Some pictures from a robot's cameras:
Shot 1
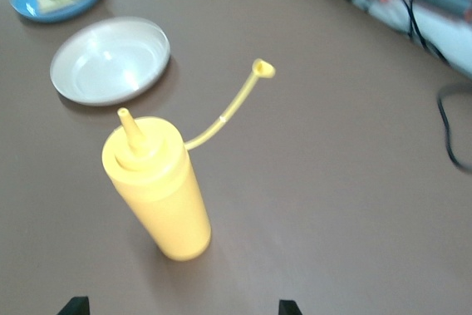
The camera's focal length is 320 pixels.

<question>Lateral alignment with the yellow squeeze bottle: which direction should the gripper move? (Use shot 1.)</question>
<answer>Left</answer>
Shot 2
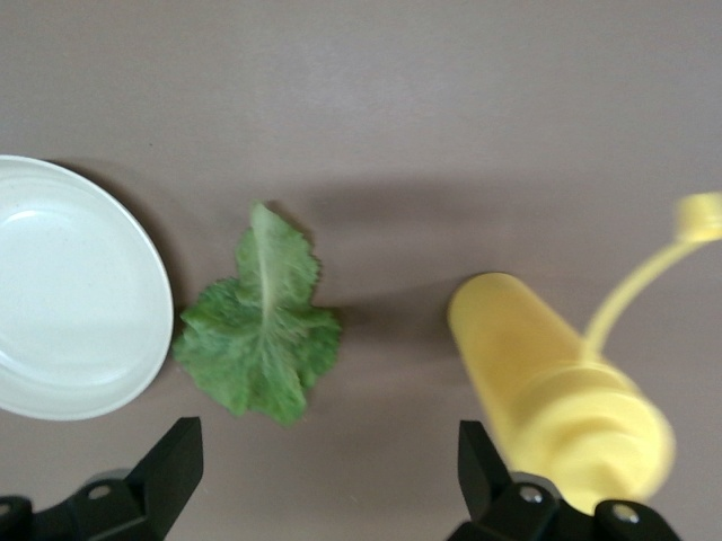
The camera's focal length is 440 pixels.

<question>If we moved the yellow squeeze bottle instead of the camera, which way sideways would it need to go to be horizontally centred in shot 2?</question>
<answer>Left</answer>
